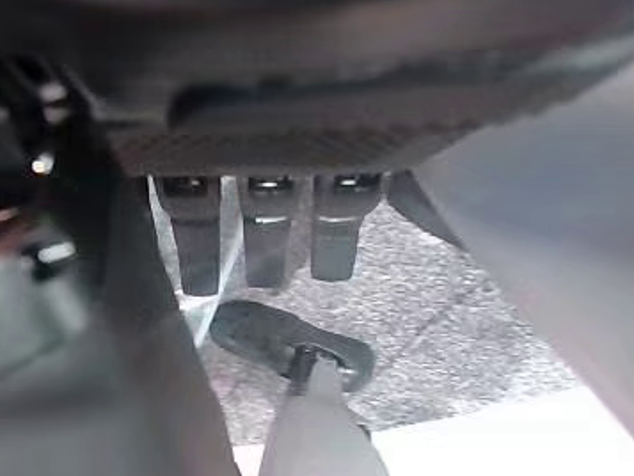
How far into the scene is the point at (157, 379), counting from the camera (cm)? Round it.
6

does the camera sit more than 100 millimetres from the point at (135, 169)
no

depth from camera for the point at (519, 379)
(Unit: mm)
687

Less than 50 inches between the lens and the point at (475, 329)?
yes

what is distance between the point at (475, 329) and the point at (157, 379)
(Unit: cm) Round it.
63

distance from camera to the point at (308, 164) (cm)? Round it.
8

